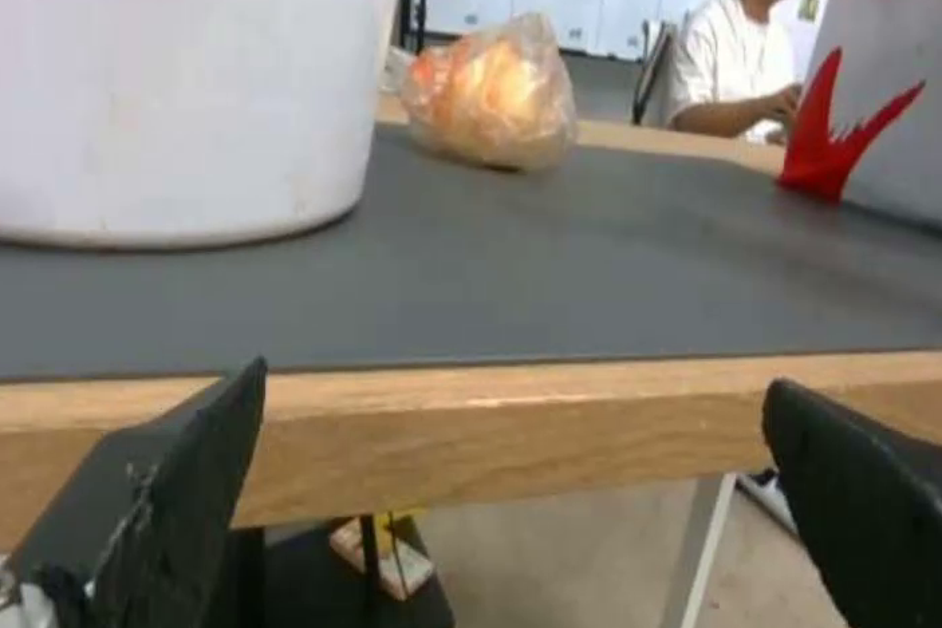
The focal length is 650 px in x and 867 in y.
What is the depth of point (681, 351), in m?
0.211
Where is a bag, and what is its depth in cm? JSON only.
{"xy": [487, 99], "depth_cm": 40.3}
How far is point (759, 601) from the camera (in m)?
1.506
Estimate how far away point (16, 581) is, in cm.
7.5
